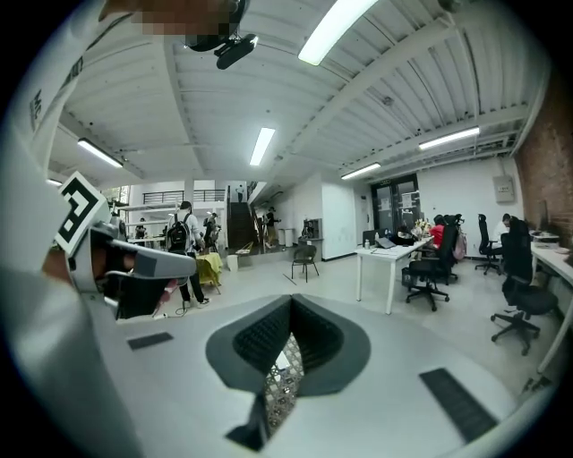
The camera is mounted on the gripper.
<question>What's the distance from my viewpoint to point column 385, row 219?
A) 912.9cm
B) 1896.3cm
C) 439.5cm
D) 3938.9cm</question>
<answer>C)</answer>
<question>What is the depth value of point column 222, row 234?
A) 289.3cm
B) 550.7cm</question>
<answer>B)</answer>
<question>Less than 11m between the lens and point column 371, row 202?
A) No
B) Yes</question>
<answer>B)</answer>
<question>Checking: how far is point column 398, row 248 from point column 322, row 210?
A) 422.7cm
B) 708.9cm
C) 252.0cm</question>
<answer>C)</answer>
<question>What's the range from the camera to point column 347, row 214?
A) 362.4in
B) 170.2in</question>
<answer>B)</answer>
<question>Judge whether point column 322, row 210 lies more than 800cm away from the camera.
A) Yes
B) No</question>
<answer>B)</answer>
